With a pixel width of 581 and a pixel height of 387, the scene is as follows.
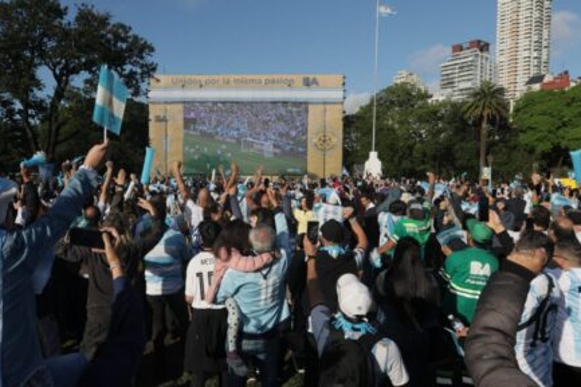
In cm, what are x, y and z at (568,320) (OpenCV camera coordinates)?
(198, 91, 386)

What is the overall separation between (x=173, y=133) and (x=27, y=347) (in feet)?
179

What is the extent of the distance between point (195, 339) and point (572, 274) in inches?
119

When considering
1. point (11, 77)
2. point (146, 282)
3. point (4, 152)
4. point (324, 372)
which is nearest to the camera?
point (324, 372)

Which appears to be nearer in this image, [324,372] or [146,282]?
[324,372]

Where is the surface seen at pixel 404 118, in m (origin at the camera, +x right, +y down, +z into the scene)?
(15.13, -9.90, 71.75)

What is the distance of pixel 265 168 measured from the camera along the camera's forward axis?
51.5 m

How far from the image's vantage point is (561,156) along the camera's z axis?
55617mm

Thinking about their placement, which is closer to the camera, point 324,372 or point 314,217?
point 324,372

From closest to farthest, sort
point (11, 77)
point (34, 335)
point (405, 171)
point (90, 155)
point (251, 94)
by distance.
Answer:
point (34, 335), point (90, 155), point (11, 77), point (251, 94), point (405, 171)

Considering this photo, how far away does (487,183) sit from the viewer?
26176mm

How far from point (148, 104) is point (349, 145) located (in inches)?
1304

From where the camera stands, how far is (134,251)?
4.96 m

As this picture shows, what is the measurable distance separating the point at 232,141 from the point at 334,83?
39.0 ft

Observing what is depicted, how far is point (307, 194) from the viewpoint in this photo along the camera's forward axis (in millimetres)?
10262

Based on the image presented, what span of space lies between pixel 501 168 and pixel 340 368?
195 feet

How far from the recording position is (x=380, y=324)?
15.2ft

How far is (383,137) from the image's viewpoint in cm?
7017

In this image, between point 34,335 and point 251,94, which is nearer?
point 34,335

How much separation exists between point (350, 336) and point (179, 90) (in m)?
54.5

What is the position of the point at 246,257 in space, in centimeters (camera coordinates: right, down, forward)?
(-36, 51, 423)

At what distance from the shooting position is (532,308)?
3.47 m

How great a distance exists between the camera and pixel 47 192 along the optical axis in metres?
11.1
